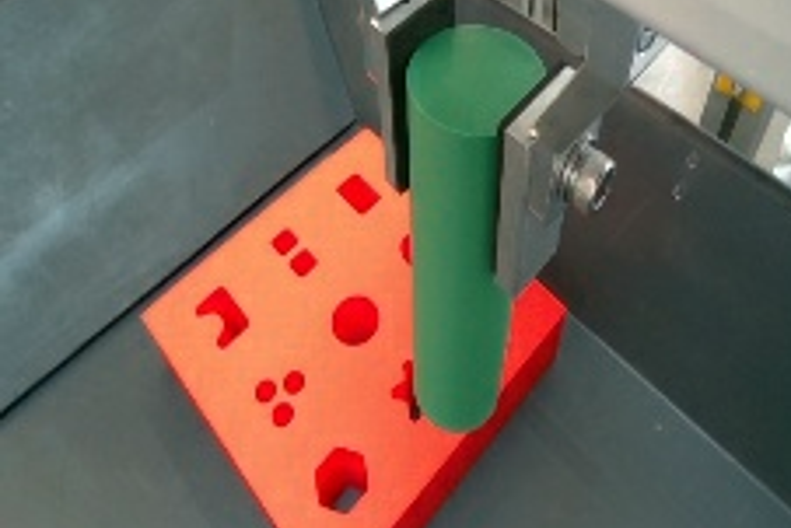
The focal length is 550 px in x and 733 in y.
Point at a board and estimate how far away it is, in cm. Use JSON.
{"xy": [334, 400], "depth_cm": 37.4}
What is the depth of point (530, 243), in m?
0.126
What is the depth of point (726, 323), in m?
0.378
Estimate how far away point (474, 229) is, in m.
0.130
